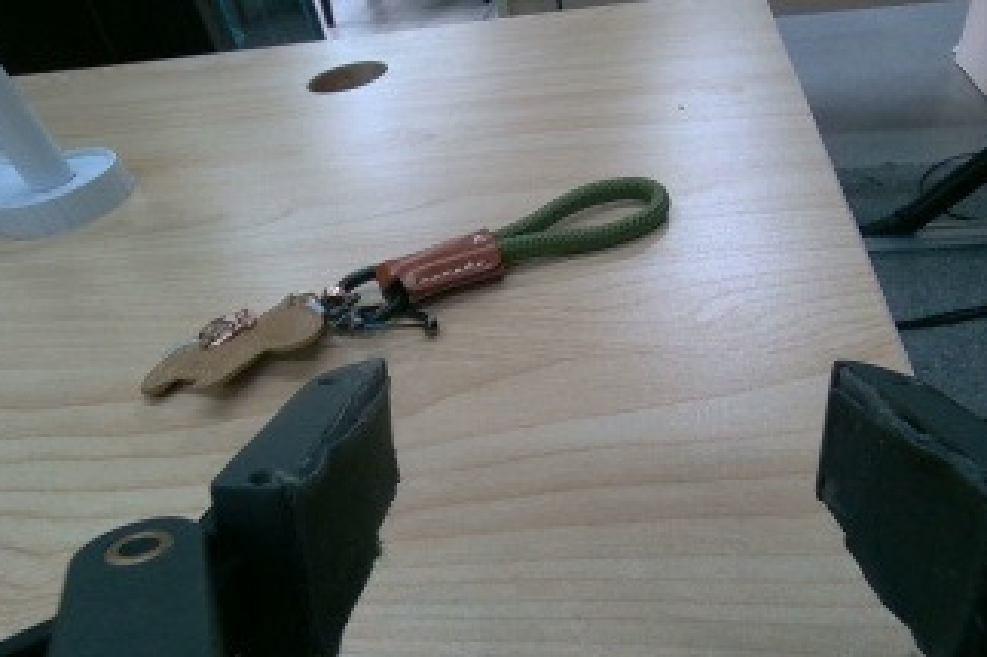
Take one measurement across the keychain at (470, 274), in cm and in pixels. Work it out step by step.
True span: about 17.6 cm
Edges: (145, 391), (666, 204)
Span in the image = sqrt((666 - 145)^2 + (391 - 204)^2) = 554 px
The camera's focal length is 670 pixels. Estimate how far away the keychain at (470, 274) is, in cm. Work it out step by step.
Depth = focal length * true span / span in the image = 670 * 17.6 / 554 = 21.3 cm
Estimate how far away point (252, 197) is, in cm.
29.3
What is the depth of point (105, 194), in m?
0.303
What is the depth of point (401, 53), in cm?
42.3
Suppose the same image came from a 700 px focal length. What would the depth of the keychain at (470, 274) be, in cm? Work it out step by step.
Depth = focal length * true span / span in the image = 700 * 17.6 / 554 = 22.2 cm
